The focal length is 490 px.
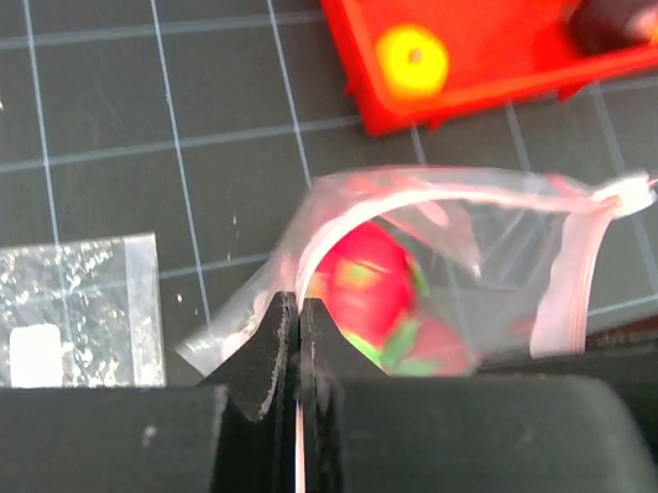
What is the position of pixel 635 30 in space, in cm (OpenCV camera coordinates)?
(27.8, -19.6, 44.8)

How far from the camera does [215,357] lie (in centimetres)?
37.7

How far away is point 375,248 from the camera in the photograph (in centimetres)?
24.7

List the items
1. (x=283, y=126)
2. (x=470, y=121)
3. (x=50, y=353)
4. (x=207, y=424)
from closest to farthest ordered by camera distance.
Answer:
1. (x=207, y=424)
2. (x=50, y=353)
3. (x=283, y=126)
4. (x=470, y=121)

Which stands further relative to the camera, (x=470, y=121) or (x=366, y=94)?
(x=470, y=121)

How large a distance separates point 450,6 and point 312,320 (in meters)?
0.463

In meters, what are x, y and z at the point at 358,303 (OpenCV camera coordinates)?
(0.014, 0.028, 0.239)

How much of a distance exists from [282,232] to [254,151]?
75 millimetres

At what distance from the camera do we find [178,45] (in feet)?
1.382

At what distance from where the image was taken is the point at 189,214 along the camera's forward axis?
1.298 feet

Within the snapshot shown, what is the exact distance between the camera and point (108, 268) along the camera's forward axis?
1.225 feet

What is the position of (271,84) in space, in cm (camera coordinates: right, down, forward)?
(-5.2, -14.5, 43.3)

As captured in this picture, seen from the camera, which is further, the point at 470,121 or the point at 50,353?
the point at 470,121

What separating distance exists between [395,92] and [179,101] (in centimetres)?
18.2

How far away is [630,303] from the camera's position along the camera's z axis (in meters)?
0.469

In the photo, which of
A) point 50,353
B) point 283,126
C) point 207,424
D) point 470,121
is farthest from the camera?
point 470,121

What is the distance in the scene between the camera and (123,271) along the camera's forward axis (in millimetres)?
376

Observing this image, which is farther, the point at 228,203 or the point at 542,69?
the point at 542,69

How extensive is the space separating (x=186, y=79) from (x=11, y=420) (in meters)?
0.428

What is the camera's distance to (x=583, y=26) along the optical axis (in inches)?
18.65

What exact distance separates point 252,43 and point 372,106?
13.8 centimetres

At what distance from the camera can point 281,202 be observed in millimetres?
414

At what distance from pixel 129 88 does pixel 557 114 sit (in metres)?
0.407
